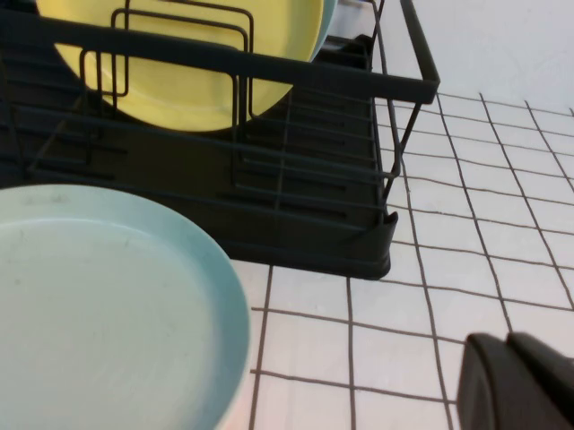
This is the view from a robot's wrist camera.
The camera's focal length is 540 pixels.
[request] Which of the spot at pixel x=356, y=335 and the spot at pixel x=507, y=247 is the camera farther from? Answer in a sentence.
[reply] The spot at pixel x=507, y=247 is the more distant one.
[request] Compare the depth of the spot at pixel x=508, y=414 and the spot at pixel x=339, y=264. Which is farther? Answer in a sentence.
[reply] The spot at pixel x=339, y=264 lies farther out.
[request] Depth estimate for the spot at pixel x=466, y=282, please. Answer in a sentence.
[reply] Its depth is about 14.7 in.
